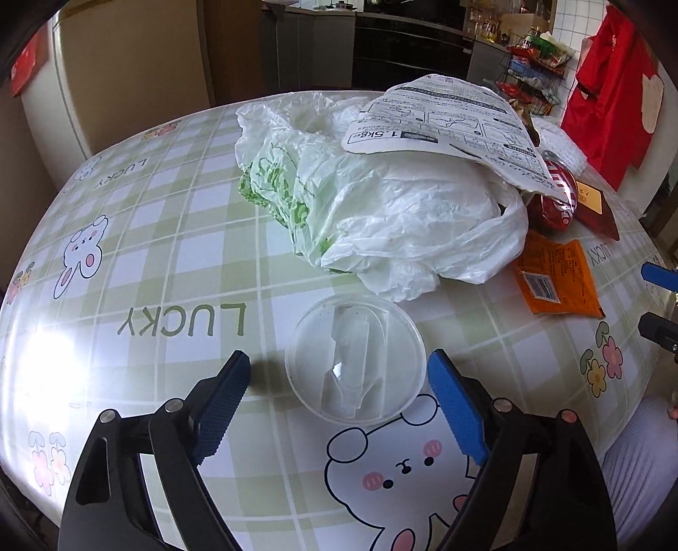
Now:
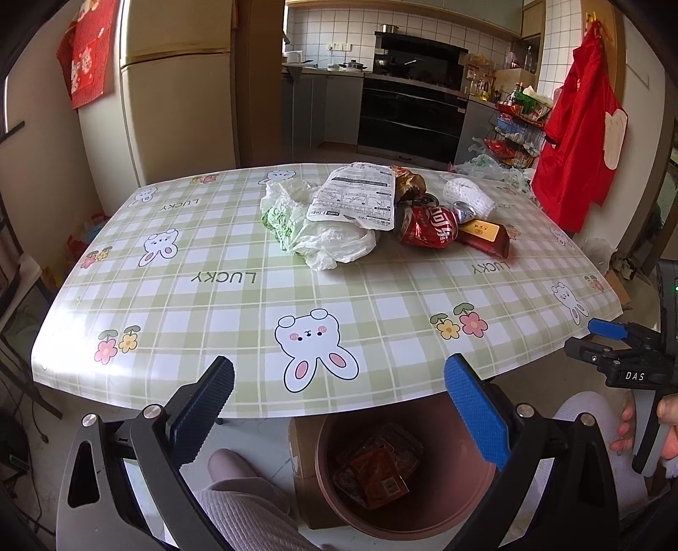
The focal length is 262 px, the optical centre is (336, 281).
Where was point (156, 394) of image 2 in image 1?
out of view
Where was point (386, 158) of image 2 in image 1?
hidden
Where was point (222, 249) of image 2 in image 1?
[171, 246]
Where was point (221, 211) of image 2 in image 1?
[176, 170]
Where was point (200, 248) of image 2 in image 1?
[135, 248]
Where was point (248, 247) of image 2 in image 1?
[223, 235]
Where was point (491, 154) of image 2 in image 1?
[505, 97]
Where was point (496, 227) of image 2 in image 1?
[596, 192]
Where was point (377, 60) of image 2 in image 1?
[369, 1]
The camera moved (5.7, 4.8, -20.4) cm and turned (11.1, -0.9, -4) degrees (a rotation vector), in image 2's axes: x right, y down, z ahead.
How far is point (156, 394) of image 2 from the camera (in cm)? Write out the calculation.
Same point in image 1: out of view, so can't triangulate
Depth by eye ≈ 20.7 cm
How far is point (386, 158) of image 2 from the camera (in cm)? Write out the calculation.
Same point in image 1: hidden, so can't triangulate
Depth by eye ≈ 220.3 cm
